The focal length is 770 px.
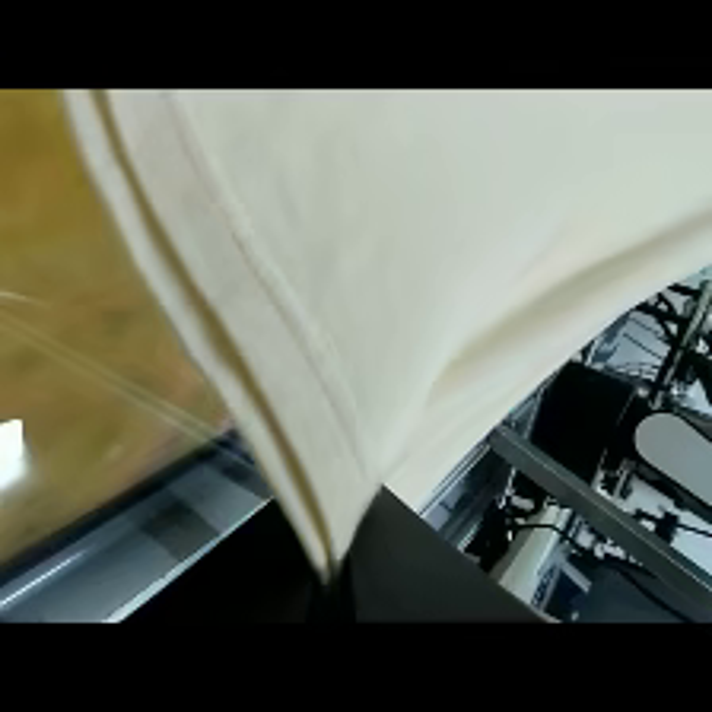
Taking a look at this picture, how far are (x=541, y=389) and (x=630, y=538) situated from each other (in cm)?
21.9

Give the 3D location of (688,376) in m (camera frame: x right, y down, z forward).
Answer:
(1.333, 0.032, 2.857)

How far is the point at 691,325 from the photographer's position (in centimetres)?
283.3

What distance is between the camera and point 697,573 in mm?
511

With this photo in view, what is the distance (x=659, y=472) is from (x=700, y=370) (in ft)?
7.625

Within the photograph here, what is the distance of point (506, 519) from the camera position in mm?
787

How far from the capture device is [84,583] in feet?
0.799

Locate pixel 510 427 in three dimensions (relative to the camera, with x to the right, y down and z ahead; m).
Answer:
(0.148, 0.049, 0.633)

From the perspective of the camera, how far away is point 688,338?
284.1cm

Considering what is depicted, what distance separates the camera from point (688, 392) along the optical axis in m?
2.971

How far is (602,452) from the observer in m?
0.735

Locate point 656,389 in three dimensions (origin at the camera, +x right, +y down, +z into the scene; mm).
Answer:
(1242, 81, 2921)

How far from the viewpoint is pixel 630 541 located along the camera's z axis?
1.729 feet

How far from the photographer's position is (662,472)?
710 mm

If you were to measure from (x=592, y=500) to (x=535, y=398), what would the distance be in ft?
0.580
